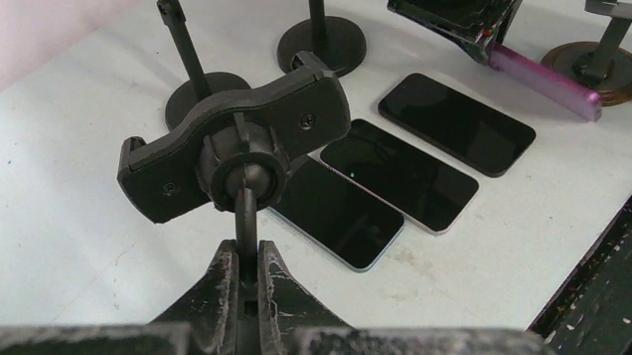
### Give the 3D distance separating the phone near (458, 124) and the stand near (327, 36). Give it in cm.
Estimated: 20.1 cm.

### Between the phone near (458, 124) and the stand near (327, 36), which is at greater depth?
That's the stand.

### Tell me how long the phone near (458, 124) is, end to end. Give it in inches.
About 5.7 in.

